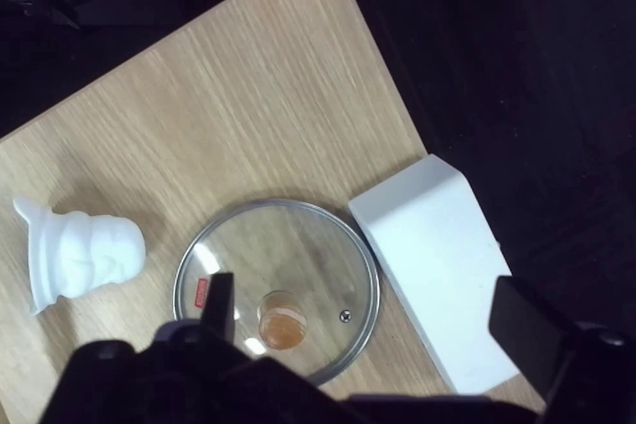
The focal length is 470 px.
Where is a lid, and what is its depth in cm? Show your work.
Position in the image: (296, 257)
Opposite edges: (196, 237), (373, 326)
Span in pixels = √((373 − 196)² + (326 − 237)²) = 198 px
Real span ≈ 17.2 cm
Distance from the camera = focal length × real span ÷ span in pixels = 470 × 17.2 ÷ 198 = 40.8 cm
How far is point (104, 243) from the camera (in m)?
0.337
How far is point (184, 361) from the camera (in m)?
0.107
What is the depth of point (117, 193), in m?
0.381
